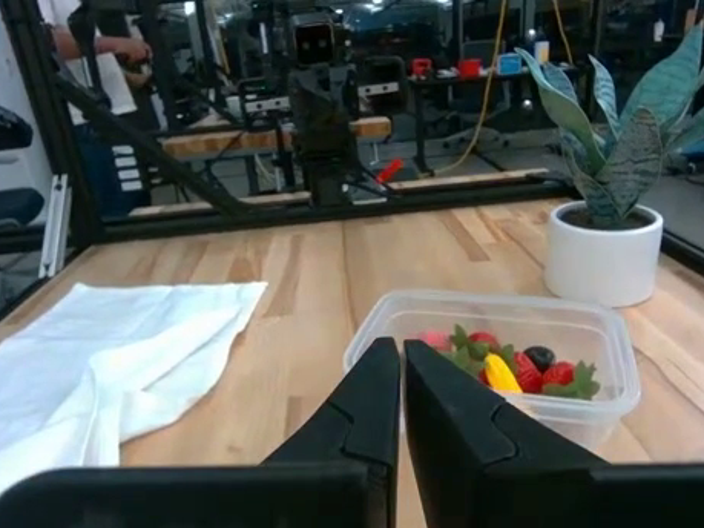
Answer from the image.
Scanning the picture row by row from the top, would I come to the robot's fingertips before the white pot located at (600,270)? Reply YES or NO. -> NO
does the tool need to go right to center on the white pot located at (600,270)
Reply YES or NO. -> YES
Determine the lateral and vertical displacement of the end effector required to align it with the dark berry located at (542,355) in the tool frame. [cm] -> Right by 11.8 cm / down by 12.5 cm
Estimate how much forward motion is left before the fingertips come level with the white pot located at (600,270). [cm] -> 33.6 cm
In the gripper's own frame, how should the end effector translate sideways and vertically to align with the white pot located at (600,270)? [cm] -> Right by 20.6 cm / down by 10.1 cm
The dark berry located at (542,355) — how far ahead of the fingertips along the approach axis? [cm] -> 22.2 cm
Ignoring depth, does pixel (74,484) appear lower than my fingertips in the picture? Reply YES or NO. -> YES
